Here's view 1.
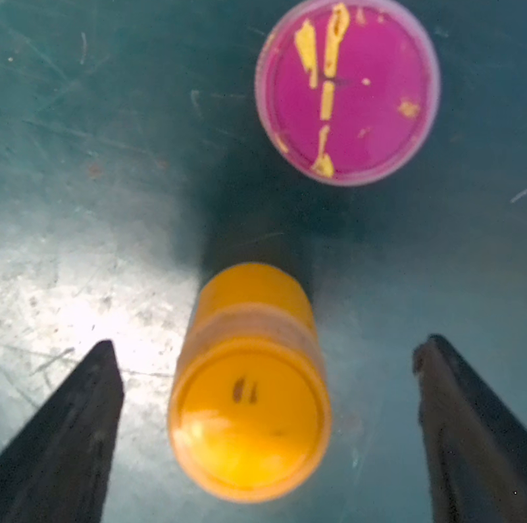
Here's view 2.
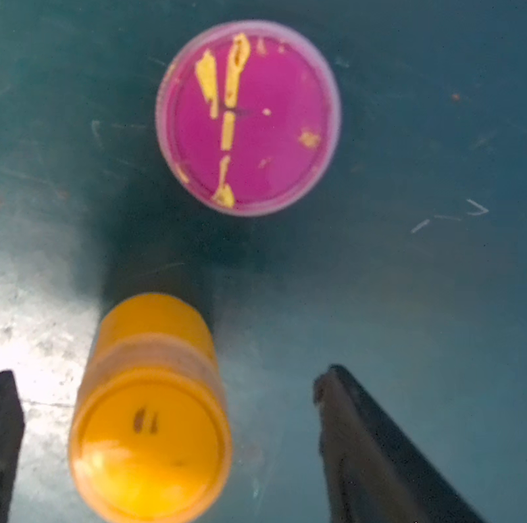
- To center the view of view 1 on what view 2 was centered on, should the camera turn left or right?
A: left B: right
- B
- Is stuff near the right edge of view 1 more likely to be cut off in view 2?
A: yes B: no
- B
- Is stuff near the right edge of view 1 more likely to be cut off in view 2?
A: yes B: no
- B
